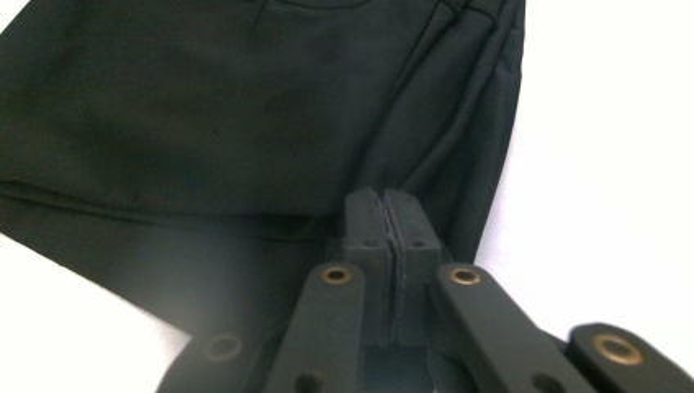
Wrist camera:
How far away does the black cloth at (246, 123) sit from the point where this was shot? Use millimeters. Approximately 180 millimeters.
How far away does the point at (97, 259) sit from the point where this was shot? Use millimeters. Approximately 142 millimeters.
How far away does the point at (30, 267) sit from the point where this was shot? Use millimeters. Approximately 138 millimeters.
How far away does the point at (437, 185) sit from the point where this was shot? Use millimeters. Approximately 166 millimeters.
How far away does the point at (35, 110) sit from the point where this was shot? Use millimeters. Approximately 179 millimeters.
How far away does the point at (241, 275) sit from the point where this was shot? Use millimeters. Approximately 140 millimeters.
